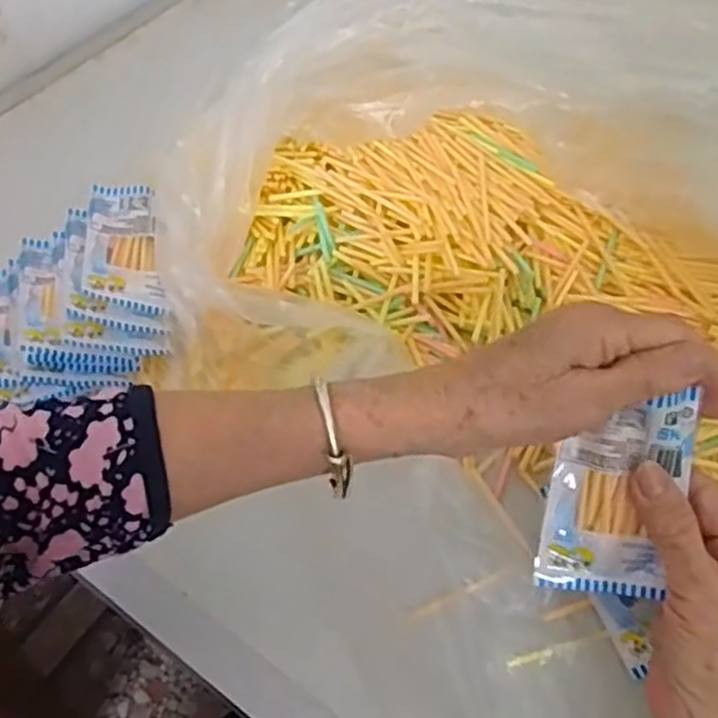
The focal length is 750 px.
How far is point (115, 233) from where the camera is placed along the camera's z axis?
48.8 centimetres

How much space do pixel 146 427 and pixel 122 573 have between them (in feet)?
0.440

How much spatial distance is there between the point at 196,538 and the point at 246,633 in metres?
0.059

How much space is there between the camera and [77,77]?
2.228 feet

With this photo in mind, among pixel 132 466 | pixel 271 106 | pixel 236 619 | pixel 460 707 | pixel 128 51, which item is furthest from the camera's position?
pixel 128 51

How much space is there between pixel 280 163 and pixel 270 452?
0.940 feet

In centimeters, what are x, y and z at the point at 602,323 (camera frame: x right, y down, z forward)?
(10.0, -1.4, 30.7)

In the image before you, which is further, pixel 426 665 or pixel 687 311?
pixel 687 311

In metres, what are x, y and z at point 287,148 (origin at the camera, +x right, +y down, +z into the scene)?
(-0.052, -0.152, 0.538)

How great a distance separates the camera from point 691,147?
0.413m

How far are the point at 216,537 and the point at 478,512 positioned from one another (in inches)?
5.68

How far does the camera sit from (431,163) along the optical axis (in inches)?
19.71

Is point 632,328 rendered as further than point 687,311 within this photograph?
No

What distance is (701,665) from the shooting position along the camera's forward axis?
0.969 feet

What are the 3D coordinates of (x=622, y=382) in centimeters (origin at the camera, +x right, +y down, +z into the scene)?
(10.7, 1.0, 30.3)

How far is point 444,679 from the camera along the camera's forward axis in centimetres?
36.0

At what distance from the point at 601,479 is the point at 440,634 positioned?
0.367ft

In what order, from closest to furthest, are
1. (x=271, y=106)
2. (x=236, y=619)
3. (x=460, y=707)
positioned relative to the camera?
(x=460, y=707)
(x=236, y=619)
(x=271, y=106)

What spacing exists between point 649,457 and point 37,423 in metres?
0.259

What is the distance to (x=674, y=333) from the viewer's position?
0.314 meters

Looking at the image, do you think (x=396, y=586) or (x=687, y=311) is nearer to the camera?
(x=396, y=586)

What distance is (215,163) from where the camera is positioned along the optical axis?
1.486 feet

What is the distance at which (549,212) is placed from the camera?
1.644 feet
